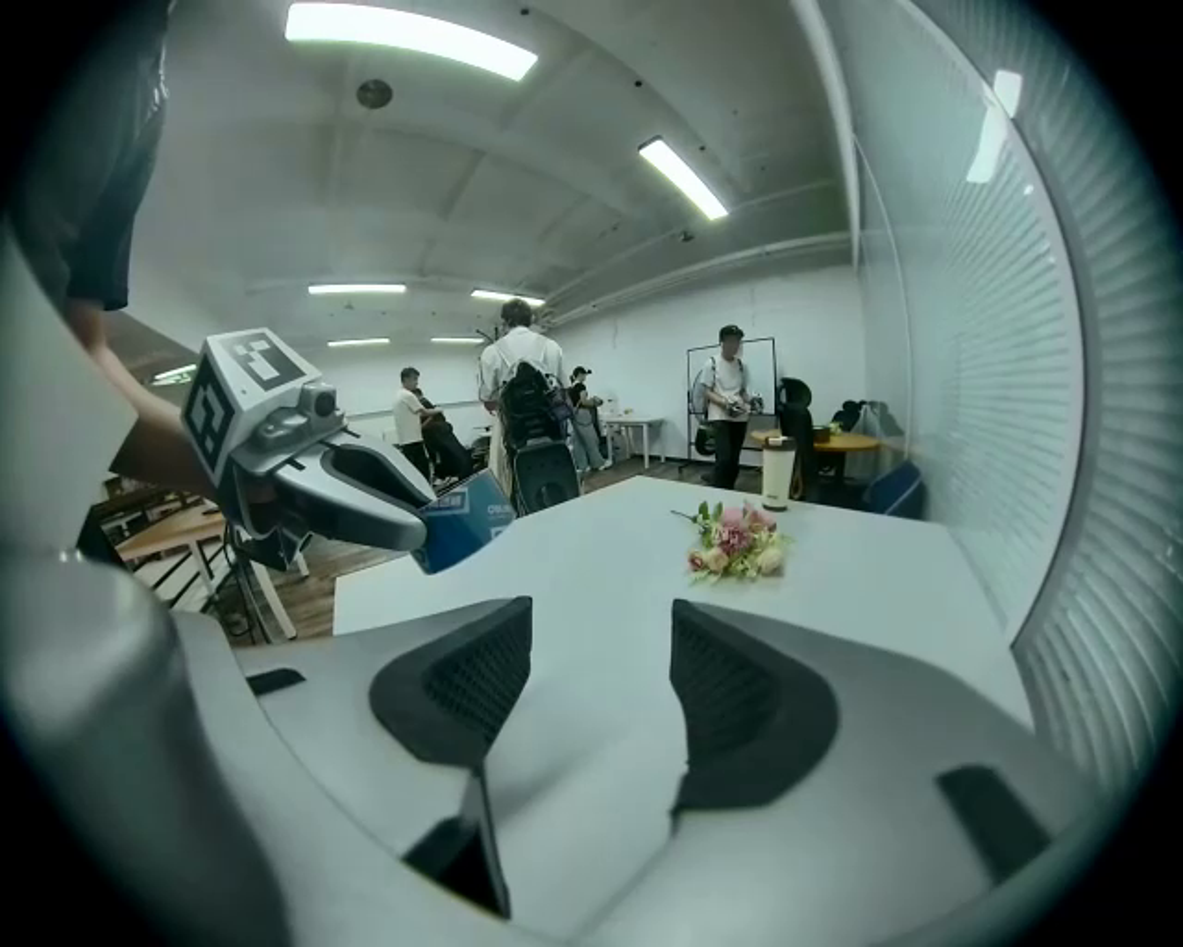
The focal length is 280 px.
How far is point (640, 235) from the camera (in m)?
3.455
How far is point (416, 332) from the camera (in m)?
5.318
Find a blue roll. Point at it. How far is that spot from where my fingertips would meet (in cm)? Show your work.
Where the fingertips would meet: at (577, 600), depth: about 10.7 cm
Blue roll: at (463, 520), depth: about 17.3 cm
Ahead = object depth - fingertip depth = 17.3 - 10.7 = 6.6 cm
Right of the fingertips: about -8.0 cm
Down from the fingertips: about -1.9 cm
Distance = sqrt(ahead^2 + right^2 + down^2) = sqrt(6.6^2 + (-8.0)^2 + (-1.9)^2) = 10.5 cm
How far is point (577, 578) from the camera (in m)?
0.466
